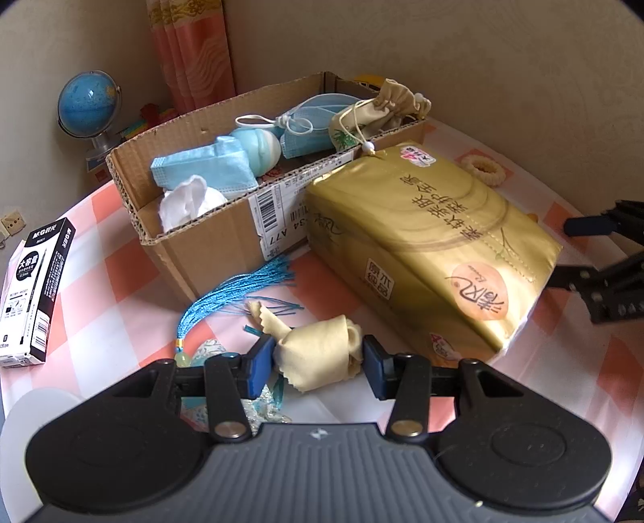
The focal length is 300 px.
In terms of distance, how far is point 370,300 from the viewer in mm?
171

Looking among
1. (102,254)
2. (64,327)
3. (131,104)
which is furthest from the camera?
(131,104)

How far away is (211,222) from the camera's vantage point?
14.0 centimetres

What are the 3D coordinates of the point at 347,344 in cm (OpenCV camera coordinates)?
(1.3, 3.3, 13.1)

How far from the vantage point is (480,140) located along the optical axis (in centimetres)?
31.3

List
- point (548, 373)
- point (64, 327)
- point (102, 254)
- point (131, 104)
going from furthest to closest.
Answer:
point (131, 104)
point (102, 254)
point (64, 327)
point (548, 373)

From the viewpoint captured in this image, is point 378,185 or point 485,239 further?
point 378,185

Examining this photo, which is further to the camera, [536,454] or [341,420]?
[341,420]

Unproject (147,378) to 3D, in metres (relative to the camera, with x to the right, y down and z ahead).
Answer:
(-0.055, 0.035, 0.081)

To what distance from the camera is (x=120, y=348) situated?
16.6 centimetres

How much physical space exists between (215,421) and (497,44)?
0.395m

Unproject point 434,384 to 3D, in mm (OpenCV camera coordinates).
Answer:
(40, 39, 92)

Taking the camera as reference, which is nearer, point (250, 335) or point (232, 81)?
point (250, 335)

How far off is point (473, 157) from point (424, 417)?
281 millimetres

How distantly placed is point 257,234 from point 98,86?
0.866 m

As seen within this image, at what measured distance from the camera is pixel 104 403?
0.059 m

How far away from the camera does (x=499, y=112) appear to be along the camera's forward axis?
27.1 cm

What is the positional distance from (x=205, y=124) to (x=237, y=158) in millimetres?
70

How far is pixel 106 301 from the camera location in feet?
0.618

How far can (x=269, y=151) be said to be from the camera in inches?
8.97

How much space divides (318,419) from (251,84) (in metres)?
0.747

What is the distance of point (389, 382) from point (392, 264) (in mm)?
57

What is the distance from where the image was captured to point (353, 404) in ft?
0.478
